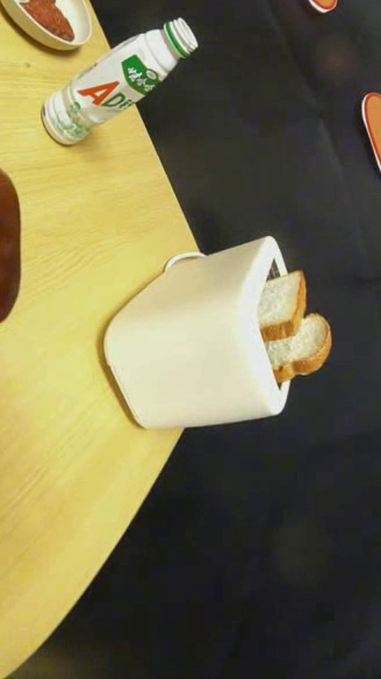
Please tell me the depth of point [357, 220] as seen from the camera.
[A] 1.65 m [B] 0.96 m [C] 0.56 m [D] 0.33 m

C

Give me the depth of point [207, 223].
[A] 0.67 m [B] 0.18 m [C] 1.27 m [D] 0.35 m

A

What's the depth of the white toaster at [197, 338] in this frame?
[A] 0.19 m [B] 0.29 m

B

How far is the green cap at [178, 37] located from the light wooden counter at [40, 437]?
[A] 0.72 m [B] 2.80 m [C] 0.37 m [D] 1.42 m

C

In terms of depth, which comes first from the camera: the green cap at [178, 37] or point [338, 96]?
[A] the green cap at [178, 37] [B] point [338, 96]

A

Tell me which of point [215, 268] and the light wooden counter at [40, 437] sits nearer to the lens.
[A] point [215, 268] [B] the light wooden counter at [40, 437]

B

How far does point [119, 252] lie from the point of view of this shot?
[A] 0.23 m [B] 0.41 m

B

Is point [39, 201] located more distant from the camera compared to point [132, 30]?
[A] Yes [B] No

B

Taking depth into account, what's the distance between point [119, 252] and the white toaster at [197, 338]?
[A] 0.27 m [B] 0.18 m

B

